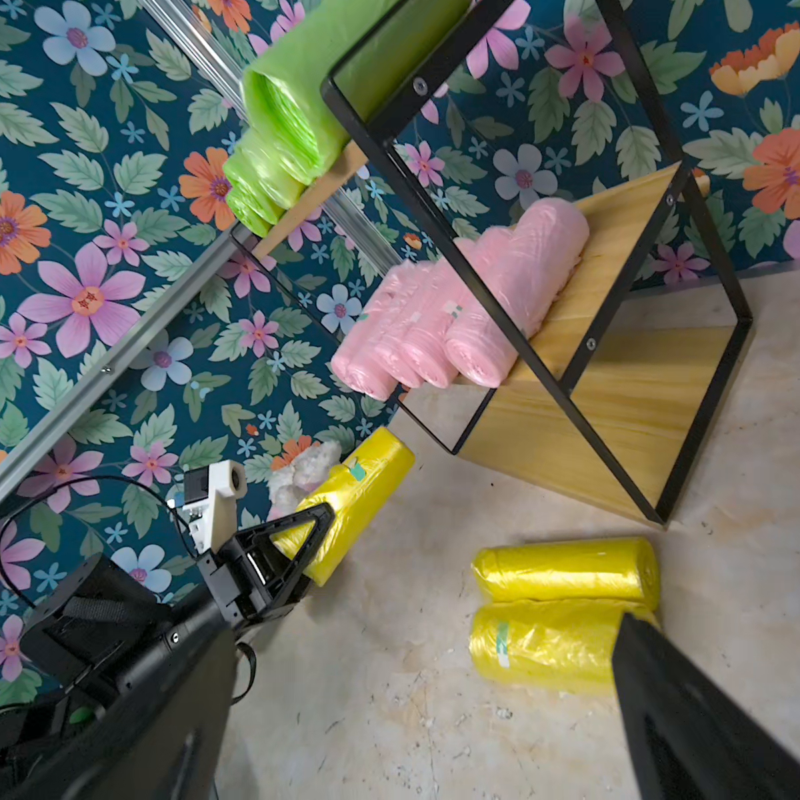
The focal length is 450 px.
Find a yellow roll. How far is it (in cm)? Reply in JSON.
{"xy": [601, 568], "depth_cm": 32.6}
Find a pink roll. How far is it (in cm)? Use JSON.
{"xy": [535, 265], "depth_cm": 31.0}
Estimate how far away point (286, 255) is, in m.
0.768
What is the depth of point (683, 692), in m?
0.072
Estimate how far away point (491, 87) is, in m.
0.508
